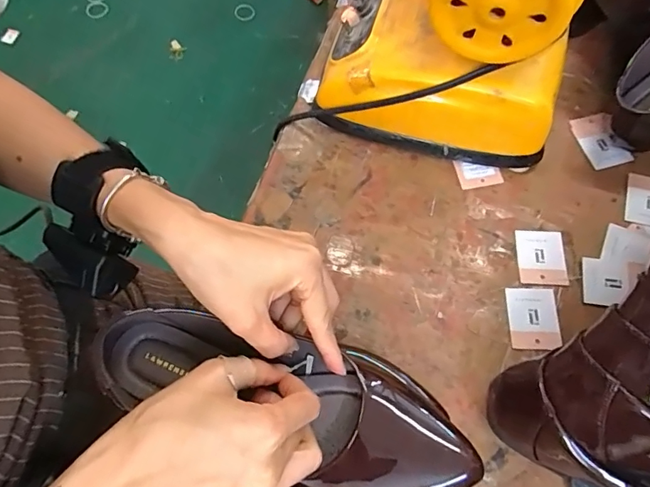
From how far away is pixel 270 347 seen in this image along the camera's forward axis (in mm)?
298

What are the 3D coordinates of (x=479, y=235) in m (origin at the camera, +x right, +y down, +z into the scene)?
(0.136, -0.007, 0.411)

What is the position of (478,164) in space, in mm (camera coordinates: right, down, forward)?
(141, -72, 431)

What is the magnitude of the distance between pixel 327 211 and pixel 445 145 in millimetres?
122

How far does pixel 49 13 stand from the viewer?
5.120 ft

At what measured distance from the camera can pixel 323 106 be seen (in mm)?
434

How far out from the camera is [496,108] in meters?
0.379

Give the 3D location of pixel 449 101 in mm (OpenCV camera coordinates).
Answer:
(101, -115, 380)

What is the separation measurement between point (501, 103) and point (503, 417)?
23.9cm

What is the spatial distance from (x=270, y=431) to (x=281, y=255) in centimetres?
9.9

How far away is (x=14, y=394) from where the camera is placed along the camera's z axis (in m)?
0.280

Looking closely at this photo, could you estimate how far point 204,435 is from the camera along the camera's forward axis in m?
0.246

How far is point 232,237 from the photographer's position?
28.6 cm

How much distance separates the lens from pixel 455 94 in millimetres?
375

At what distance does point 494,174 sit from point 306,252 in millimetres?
229

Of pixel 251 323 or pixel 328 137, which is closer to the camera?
pixel 251 323

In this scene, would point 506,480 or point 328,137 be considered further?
point 328,137

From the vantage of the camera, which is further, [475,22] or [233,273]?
[475,22]

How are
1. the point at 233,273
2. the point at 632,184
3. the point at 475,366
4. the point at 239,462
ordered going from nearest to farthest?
the point at 239,462 → the point at 233,273 → the point at 475,366 → the point at 632,184

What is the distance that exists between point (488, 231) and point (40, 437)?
1.228ft

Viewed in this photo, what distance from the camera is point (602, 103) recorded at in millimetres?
455

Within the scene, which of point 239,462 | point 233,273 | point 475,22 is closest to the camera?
point 239,462

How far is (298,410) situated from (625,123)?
1.157 ft
